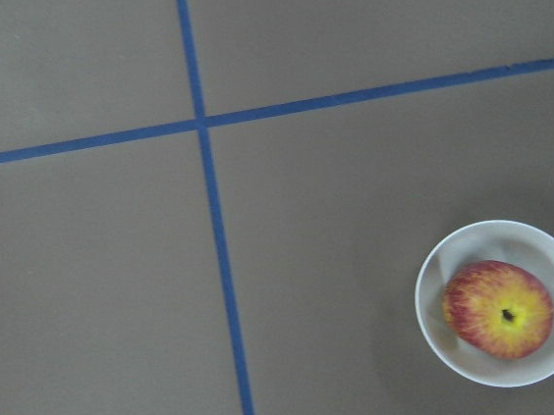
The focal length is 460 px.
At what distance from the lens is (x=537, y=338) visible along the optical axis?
31.9 cm

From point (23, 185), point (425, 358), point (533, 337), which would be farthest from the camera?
point (23, 185)

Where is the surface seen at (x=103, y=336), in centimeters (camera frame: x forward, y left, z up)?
(40.2, 15.4, -11.4)

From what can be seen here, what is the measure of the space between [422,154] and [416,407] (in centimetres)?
21.0

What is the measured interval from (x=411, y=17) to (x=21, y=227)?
0.398 meters

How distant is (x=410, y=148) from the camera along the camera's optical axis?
0.393 metres

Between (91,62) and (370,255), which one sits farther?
(91,62)

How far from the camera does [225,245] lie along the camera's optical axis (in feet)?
1.309

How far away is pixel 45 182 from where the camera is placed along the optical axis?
16.30 inches

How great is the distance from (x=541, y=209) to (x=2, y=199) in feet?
1.558

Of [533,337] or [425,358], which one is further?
[425,358]

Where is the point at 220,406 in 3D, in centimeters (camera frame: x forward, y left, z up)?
(39.1, 4.8, -17.1)

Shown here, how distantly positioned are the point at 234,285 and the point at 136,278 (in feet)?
0.290

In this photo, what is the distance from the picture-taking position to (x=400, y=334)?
38.4 centimetres

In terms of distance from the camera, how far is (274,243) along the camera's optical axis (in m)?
0.396

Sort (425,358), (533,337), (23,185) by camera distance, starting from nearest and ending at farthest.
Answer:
(533,337) → (425,358) → (23,185)

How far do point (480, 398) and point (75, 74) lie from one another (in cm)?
45.3

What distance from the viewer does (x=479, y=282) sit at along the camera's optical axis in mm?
328

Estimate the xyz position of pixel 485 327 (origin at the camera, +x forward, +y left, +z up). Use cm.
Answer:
(32.0, -14.4, -8.3)

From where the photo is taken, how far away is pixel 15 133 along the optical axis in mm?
419

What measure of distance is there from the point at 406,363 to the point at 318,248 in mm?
118

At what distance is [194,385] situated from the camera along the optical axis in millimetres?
394

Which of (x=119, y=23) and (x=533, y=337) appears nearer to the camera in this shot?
(x=533, y=337)
